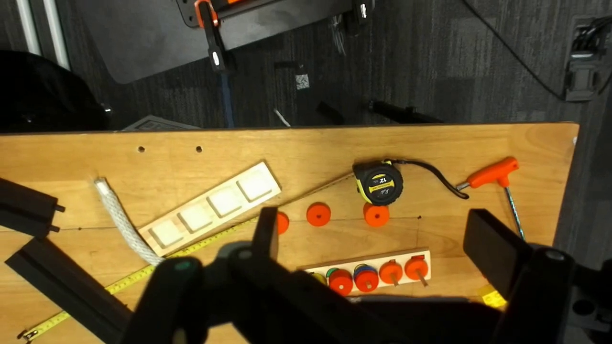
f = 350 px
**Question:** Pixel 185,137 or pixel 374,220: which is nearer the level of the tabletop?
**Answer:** Pixel 185,137

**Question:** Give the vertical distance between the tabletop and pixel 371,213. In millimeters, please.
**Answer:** 20 mm

